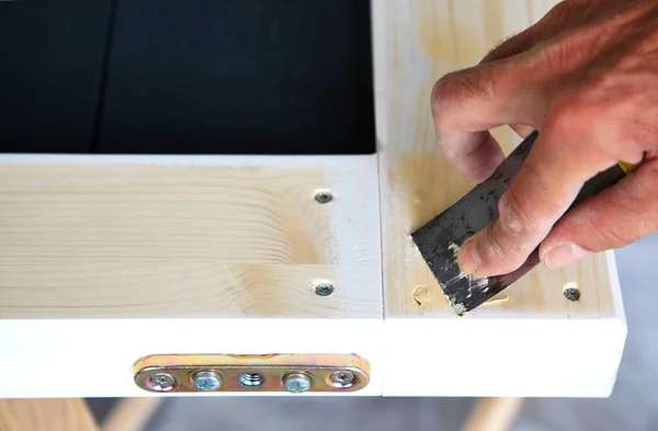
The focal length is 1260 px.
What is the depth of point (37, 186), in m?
0.548
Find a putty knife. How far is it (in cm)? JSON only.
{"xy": [479, 216], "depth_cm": 52.3}
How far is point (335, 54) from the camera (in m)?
0.659
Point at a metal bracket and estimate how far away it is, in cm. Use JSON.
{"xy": [252, 372], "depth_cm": 52.8}
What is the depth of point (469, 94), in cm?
48.3
